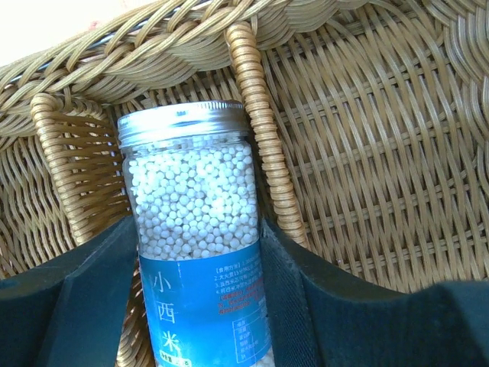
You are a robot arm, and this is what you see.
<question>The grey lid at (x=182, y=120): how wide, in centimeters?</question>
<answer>approximately 1.2 cm</answer>
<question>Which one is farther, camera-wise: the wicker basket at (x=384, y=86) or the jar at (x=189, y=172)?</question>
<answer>the wicker basket</answer>
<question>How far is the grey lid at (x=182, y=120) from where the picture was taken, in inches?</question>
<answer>approximately 4.8 in</answer>
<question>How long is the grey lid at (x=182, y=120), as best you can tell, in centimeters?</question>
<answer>approximately 5.0 cm</answer>
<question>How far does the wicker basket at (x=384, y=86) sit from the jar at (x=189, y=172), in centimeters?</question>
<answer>approximately 10.6 cm</answer>
